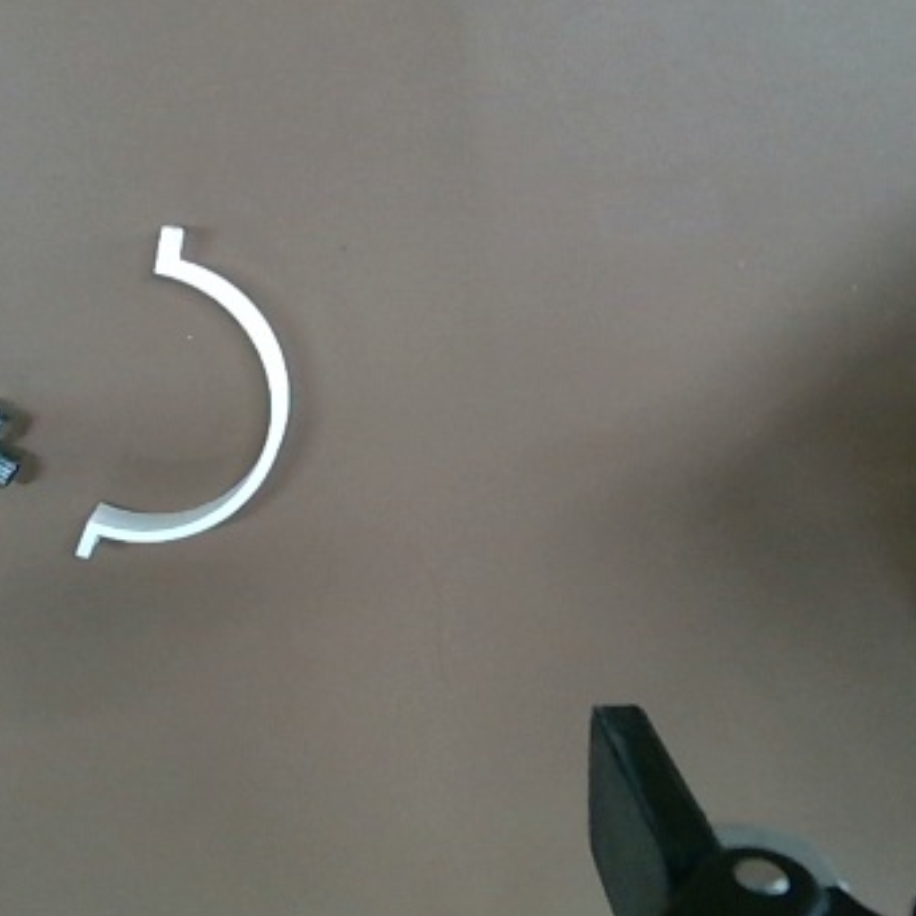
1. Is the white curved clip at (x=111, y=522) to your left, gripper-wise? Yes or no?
yes
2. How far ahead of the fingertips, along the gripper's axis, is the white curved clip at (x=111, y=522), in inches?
about 17 inches
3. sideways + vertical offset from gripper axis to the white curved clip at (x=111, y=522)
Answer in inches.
left 5 inches, down 3 inches
